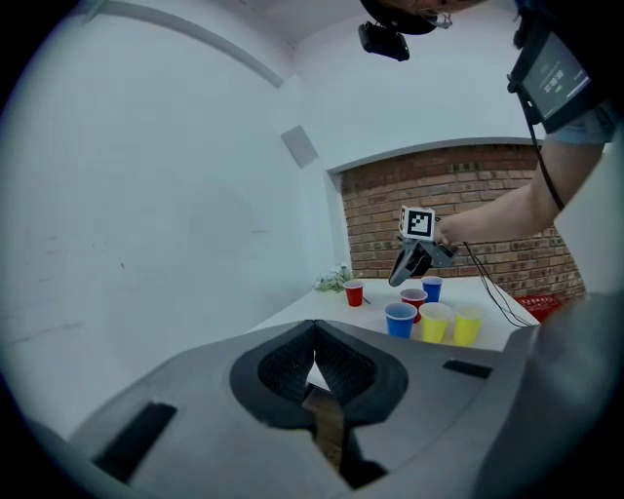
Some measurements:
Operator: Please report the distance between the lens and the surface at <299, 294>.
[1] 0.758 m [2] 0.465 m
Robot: 1
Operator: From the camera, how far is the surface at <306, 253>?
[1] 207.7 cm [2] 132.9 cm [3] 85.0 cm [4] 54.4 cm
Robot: 3
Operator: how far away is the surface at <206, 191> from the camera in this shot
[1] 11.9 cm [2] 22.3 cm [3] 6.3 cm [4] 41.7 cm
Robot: 4
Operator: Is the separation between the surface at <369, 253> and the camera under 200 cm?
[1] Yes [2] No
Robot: 1
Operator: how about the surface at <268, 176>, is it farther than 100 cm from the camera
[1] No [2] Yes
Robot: 1
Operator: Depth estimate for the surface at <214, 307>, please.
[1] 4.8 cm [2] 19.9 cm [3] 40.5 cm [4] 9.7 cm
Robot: 3
